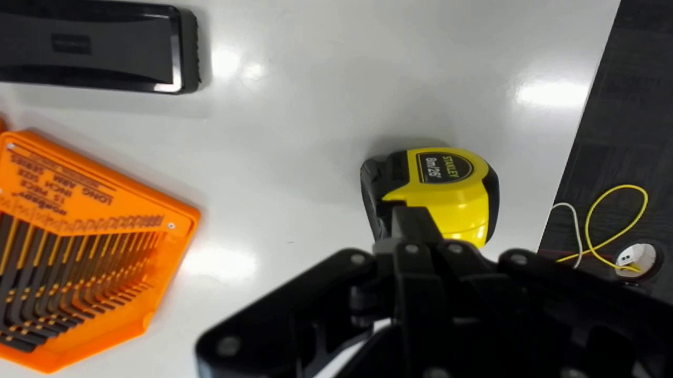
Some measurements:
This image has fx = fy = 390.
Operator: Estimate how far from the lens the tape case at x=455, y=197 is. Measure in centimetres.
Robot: 21.3
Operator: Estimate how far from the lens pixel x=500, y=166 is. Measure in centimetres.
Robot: 28.0
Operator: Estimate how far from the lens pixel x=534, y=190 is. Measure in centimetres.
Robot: 28.8
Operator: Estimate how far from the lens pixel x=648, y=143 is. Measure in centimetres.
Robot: 136.3
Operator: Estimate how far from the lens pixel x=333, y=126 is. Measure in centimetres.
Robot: 26.3
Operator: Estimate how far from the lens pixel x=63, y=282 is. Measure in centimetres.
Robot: 28.4
